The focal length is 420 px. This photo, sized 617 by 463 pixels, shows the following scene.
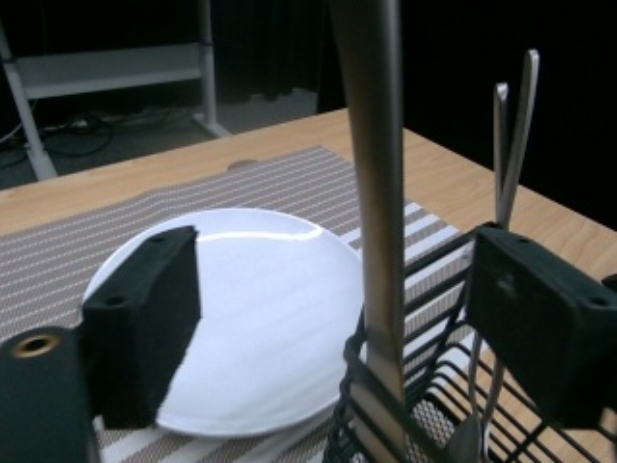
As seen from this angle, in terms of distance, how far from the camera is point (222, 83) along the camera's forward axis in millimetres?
2129

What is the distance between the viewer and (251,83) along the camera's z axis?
7.276 ft

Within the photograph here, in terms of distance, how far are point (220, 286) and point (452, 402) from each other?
0.175 m

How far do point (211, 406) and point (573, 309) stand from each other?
0.212m

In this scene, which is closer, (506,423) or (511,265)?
(511,265)

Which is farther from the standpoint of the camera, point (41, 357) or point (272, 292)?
point (272, 292)

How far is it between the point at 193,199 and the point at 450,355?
0.870ft

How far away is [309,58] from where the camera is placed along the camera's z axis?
2.310 meters

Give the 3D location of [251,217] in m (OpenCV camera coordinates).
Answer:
(-0.050, -0.013, 0.364)

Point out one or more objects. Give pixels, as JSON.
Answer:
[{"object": "long shiny silver metal handle", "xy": [376, 193]}]

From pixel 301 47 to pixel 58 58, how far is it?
1212 millimetres

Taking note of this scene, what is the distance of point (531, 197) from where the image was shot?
47.3cm

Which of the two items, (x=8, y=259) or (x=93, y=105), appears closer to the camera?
(x=8, y=259)

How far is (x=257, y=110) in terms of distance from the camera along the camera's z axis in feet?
7.143

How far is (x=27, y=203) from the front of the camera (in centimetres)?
37.4

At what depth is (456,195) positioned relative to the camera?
45.9cm

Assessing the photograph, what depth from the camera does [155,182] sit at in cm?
42.3

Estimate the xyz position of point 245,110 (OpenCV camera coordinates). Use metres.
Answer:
(-0.326, -0.625, 2.162)
